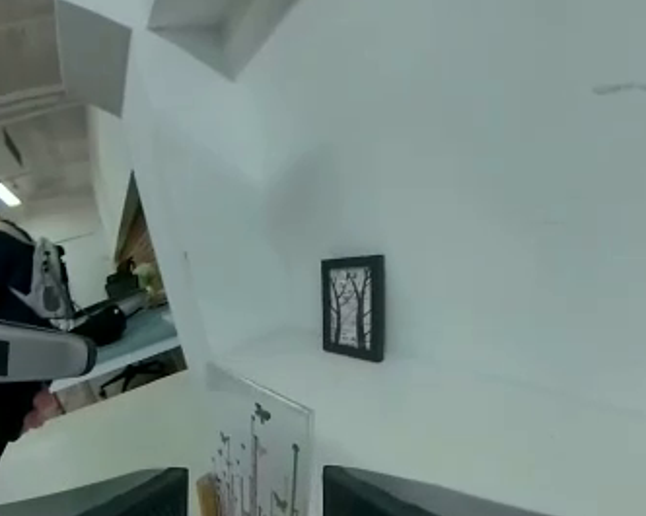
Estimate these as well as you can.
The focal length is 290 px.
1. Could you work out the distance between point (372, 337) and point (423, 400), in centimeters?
Approx. 12.4 cm.
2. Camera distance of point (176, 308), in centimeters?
Approx. 73.3 cm.
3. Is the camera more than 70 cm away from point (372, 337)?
No.
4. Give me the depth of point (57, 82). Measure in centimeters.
Approx. 199.2 cm.
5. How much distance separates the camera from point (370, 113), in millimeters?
Approx. 390 mm.
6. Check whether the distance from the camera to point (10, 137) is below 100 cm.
No.
